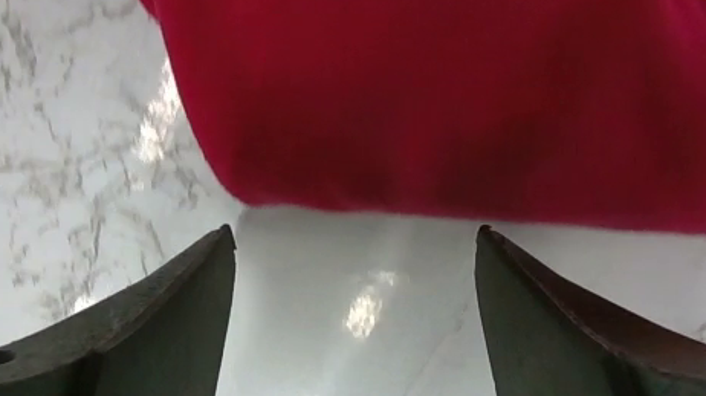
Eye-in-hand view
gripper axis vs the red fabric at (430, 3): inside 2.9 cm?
no
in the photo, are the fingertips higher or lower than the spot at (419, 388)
higher
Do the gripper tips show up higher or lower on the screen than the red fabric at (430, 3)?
lower
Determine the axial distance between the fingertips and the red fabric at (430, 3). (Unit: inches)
1.0 in
